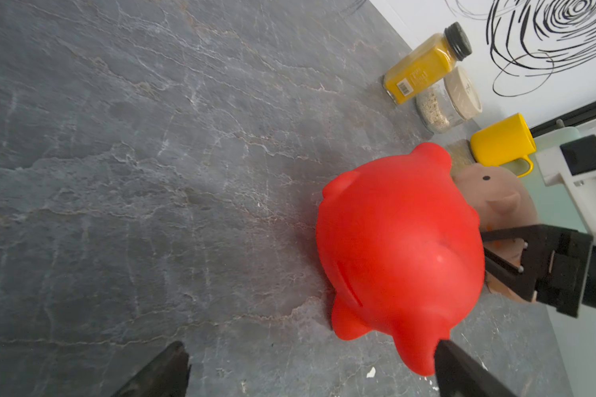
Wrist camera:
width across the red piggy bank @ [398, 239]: 4 inches
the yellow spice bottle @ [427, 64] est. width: 2 inches
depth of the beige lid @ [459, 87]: 16 inches
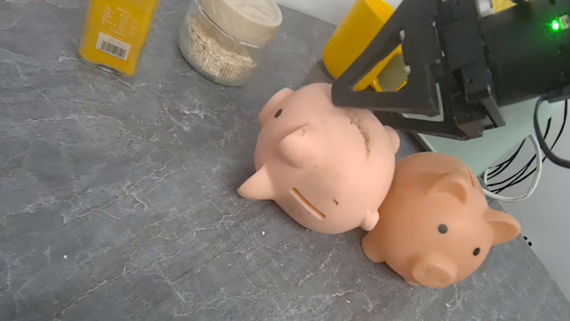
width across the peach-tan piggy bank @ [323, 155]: 4 inches
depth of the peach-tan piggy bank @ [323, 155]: 11 inches
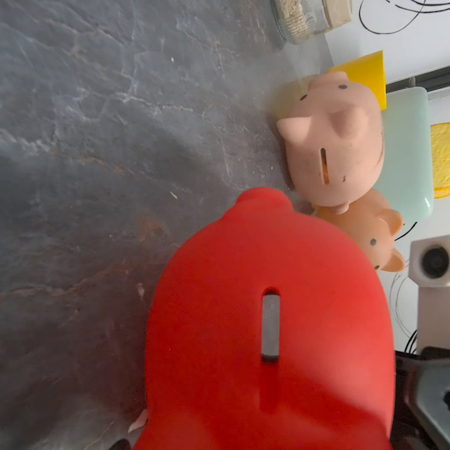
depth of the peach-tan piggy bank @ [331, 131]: 11 inches
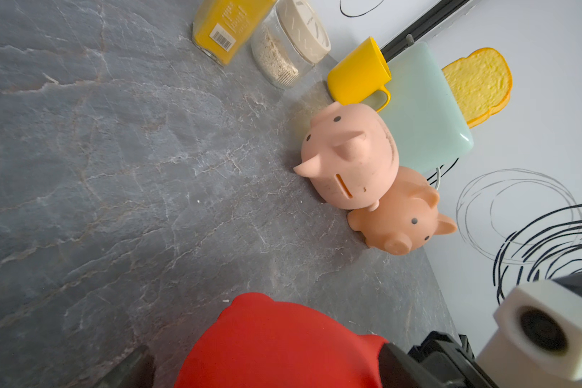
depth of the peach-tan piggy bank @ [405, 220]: 12 inches
